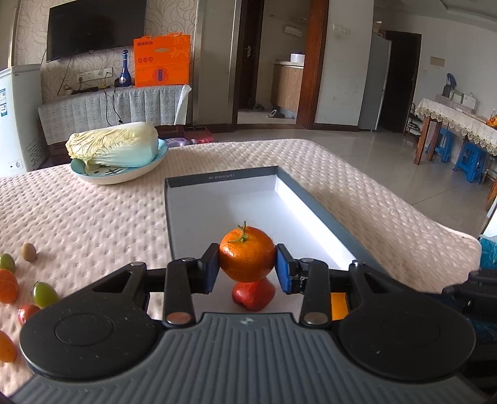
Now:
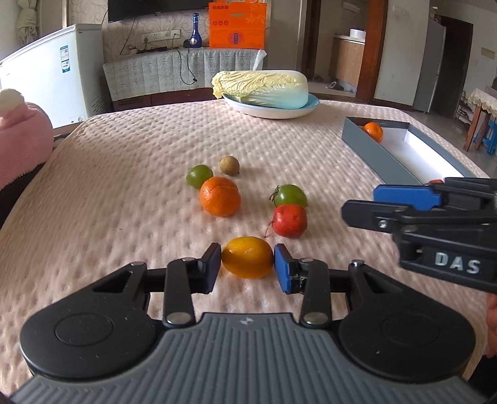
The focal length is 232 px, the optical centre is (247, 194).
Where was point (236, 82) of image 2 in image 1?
[81, 145]
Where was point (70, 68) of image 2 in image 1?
[7, 112]
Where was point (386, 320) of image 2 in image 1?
on the gripper
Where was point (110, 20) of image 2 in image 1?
[48, 60]
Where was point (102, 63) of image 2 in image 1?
[39, 105]
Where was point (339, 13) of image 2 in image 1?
[281, 39]
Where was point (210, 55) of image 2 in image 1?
[135, 95]
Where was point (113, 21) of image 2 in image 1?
[51, 60]
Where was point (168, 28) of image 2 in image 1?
[101, 67]
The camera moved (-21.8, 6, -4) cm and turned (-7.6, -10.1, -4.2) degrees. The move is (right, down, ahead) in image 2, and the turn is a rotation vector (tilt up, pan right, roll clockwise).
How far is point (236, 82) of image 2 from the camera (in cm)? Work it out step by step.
Same point in image 1: (81, 145)
Lens distortion: too large to triangulate
Estimated depth ≈ 42.2 cm
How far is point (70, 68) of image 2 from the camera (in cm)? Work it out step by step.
Same point in image 1: (7, 112)
Lens distortion: too large to triangulate
Estimated depth ≈ 103.4 cm
